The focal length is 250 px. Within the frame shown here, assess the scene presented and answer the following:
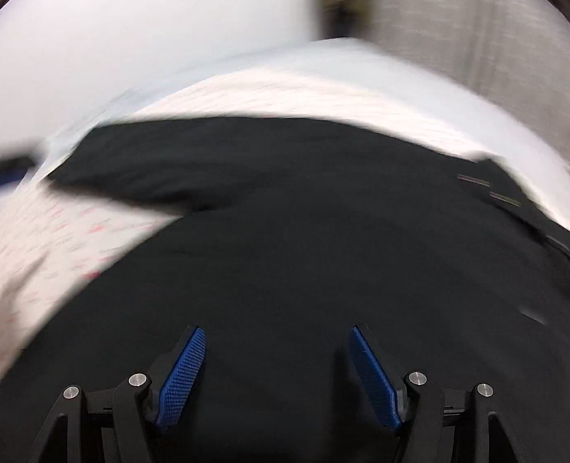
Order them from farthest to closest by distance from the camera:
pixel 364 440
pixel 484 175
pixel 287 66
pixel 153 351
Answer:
1. pixel 287 66
2. pixel 484 175
3. pixel 153 351
4. pixel 364 440

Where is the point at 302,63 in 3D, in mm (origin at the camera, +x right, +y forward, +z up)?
(54, 615, 491)

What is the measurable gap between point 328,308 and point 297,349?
0.030 m

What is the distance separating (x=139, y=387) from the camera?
5.9 cm

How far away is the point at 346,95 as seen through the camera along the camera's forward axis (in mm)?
416

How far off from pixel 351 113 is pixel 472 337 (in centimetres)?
34.4

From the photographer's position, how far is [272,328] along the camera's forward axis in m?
0.129

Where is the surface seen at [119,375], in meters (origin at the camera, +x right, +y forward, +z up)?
(-0.093, 0.102, -0.078)

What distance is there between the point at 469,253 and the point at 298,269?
0.138 meters

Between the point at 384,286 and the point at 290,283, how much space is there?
0.058 m

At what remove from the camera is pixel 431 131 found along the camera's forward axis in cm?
35.4

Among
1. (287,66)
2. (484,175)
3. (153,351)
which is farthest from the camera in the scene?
(287,66)

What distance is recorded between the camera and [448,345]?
115mm

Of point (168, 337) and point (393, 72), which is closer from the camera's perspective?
point (168, 337)

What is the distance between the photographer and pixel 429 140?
32.8cm

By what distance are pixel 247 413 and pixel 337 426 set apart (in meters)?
0.044

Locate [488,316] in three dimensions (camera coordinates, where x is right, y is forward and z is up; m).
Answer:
(0.142, 0.125, -0.053)

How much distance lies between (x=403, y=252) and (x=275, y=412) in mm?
128

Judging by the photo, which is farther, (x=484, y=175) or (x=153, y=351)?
(x=484, y=175)

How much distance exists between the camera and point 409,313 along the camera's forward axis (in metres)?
0.132

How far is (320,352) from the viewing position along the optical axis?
12.0cm

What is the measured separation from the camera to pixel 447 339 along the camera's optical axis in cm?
11.8

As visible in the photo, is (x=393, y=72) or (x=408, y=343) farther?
(x=393, y=72)
